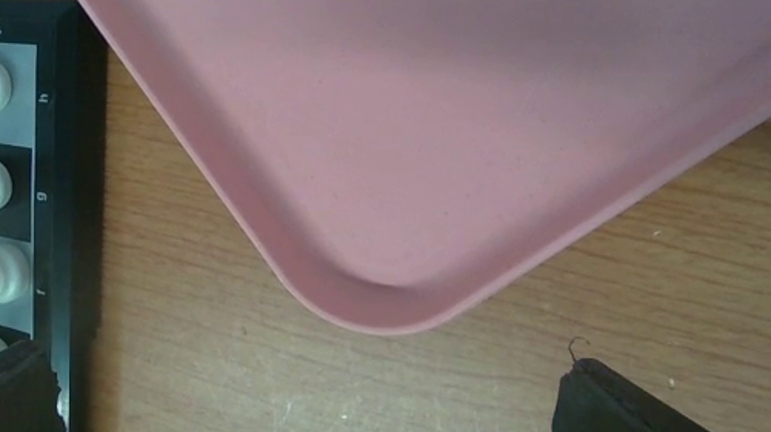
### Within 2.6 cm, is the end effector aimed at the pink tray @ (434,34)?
No.

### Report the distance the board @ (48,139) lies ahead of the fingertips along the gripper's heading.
10.3 cm.

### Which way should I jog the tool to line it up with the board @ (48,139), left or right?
Left.

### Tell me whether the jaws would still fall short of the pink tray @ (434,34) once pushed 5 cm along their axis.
Yes.

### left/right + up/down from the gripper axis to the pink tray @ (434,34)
3.2 cm to the right, 3.6 cm up.

